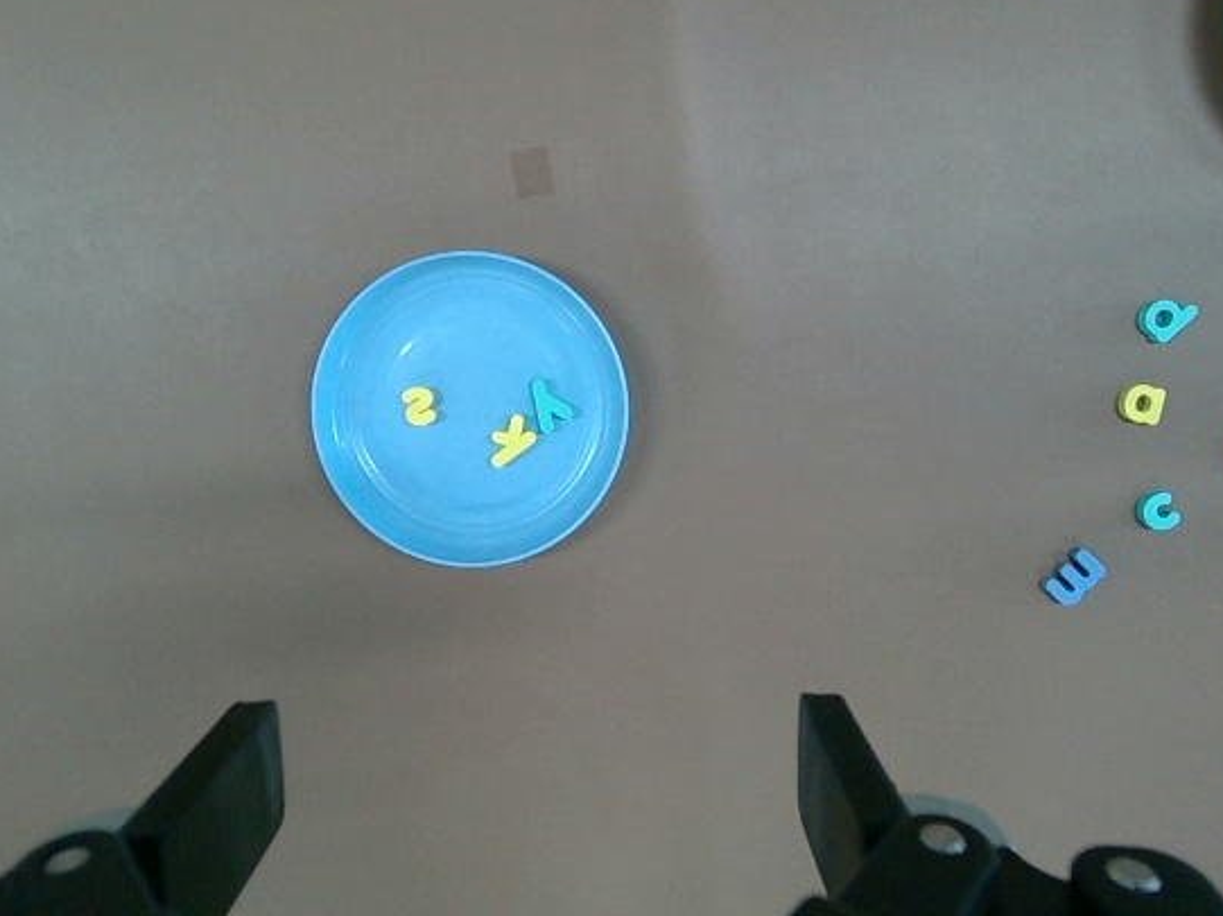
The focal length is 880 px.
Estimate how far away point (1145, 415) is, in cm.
56.2
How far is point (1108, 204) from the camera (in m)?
0.555
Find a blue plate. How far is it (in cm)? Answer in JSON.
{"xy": [460, 344], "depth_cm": 55.9}
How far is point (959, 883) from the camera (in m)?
0.096
